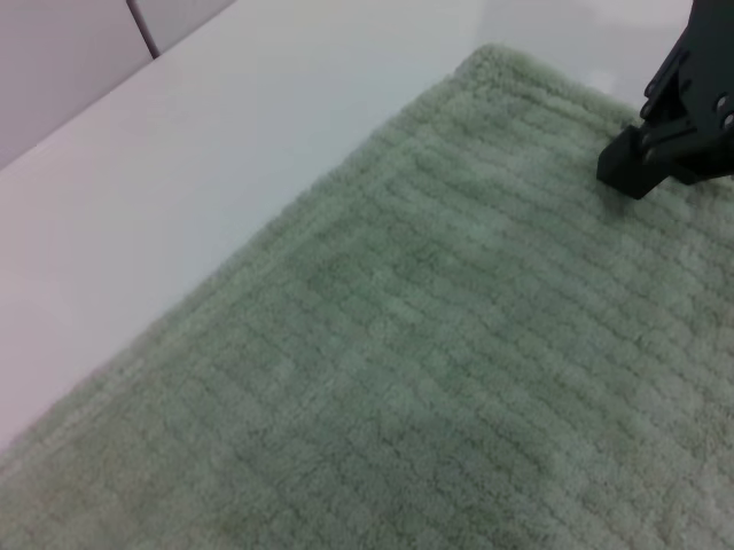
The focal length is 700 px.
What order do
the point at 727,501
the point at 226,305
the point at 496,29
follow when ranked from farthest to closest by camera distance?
the point at 496,29, the point at 226,305, the point at 727,501

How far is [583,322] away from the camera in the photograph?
250 mm

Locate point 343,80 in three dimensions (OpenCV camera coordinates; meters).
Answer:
(-0.008, -0.096, 0.340)

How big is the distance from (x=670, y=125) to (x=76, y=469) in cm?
23.4

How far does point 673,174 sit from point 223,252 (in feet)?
0.577

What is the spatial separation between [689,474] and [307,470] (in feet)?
0.395

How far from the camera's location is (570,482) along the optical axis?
0.727 ft

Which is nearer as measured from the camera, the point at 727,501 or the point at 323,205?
the point at 727,501

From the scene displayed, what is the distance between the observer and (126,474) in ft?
0.780

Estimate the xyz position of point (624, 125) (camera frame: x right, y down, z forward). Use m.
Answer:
(0.109, -0.063, 0.289)

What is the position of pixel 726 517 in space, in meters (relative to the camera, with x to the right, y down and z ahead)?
(0.111, 0.072, 0.212)

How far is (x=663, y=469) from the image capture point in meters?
0.221

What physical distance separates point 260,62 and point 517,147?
143 millimetres

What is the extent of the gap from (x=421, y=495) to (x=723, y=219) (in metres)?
0.154

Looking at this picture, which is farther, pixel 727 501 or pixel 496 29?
pixel 496 29

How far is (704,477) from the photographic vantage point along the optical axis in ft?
0.719

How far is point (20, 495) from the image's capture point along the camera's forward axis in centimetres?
23.8

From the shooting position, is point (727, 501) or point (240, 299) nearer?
point (727, 501)

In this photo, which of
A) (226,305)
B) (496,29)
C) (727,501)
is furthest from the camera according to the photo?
(496,29)

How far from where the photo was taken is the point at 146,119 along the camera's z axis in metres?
0.343

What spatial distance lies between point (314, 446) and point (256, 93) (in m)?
0.186

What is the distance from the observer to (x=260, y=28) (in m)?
0.372

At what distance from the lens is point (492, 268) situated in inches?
10.44
